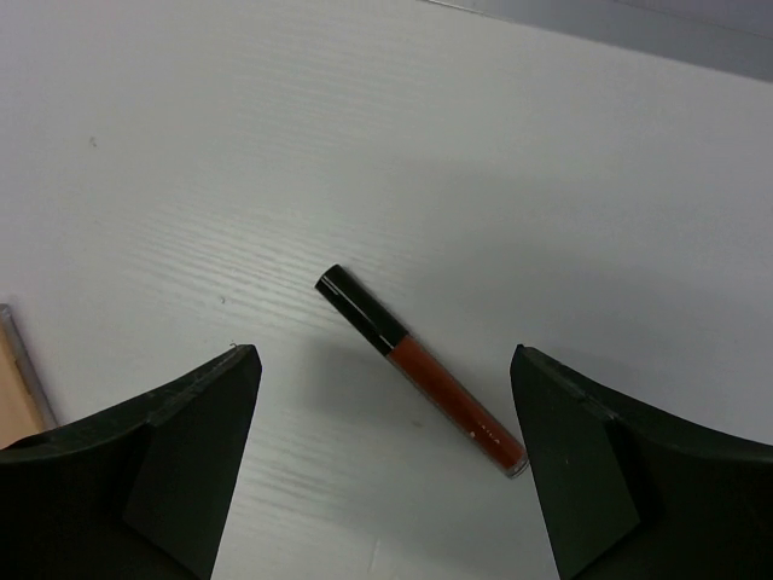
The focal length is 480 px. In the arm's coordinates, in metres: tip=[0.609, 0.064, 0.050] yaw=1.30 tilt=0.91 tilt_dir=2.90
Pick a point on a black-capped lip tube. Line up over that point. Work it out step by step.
Black-capped lip tube: at (423, 376)
Going straight down, the gripper lands at: (387, 347)
Gap right in the image ≈ 0.014 m
Gap up in the image ≈ -0.012 m
Image right, in the arm's axes = (cos(yaw), sin(yaw)) = (cos(1.30), sin(1.30)) = (0.267, 0.964)
Image up, in the arm's axes = (-sin(yaw), cos(yaw)) = (-0.964, 0.267)
Move = gap right × image right + gap up × image up = 0.014 × (0.267, 0.964) + (-0.012) × (-0.964, 0.267) = (0.015, 0.010) m
Target = tip + move = (0.609, 0.064) + (0.015, 0.010) = (0.624, 0.074) m
Distance to move = √(0.015² + 0.010²) = 0.018 m
Lined up to begin with (within 0.02 m)? 0.018 < 0.02, so yes
